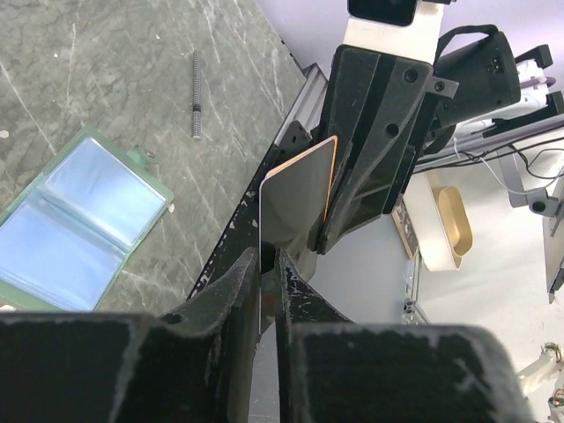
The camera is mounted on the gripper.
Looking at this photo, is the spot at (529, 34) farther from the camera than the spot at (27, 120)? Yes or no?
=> yes
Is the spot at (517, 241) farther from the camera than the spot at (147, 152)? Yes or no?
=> yes
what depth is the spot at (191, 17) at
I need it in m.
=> ~0.478 m
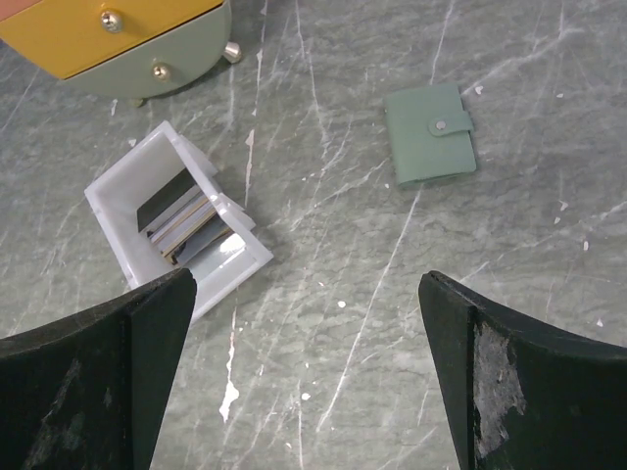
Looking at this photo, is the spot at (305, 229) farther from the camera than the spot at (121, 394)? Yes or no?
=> yes
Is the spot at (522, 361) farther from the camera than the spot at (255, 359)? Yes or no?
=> no
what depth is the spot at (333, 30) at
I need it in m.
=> ~0.477 m
